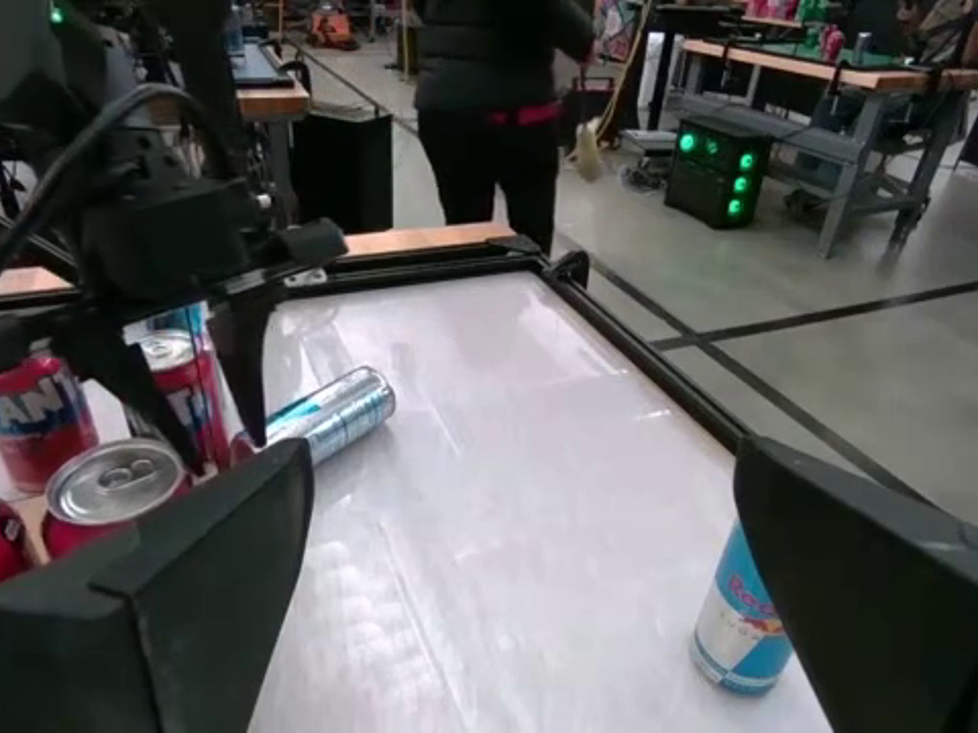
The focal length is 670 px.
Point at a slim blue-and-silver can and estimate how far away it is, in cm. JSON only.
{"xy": [742, 609], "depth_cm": 35.6}
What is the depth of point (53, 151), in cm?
25.6
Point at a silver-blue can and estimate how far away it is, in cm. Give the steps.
Location: (324, 414)
Opposite edges: (315, 392), (349, 444)
Apparent size = √((349 − 315)² + (444 − 392)²) = 62 px
True size ≈ 5.1 cm
Distance from the camera = focal length × true size / apparent size = 670 × 5.1 / 62 = 55.1 cm
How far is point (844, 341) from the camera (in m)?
2.729
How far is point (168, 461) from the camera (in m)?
0.294
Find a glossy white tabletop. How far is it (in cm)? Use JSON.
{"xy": [508, 408], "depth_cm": 63.0}
